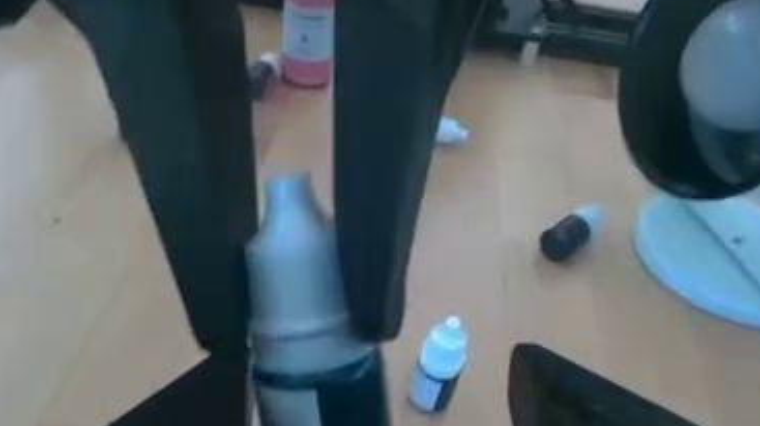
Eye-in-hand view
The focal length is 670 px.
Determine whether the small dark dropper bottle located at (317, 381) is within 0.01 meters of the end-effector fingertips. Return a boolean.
False
